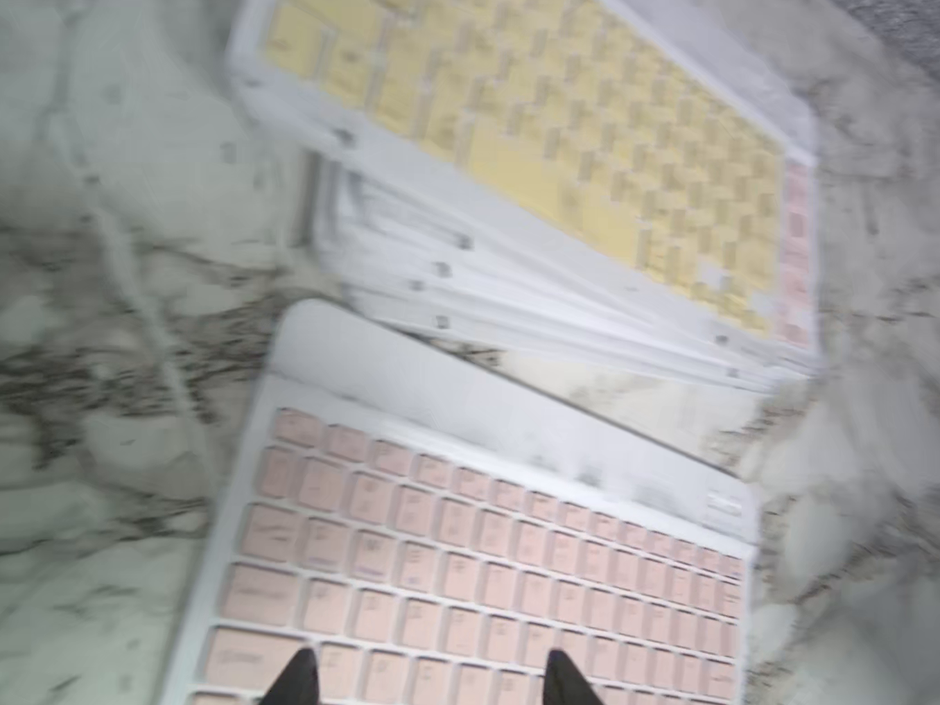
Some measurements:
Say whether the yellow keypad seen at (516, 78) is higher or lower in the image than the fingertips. higher
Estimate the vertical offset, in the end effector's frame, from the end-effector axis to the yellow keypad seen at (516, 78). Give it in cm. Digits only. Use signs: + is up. 11.0
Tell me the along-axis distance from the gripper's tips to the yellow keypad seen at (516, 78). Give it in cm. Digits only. 13.0
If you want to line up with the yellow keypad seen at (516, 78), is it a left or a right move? right
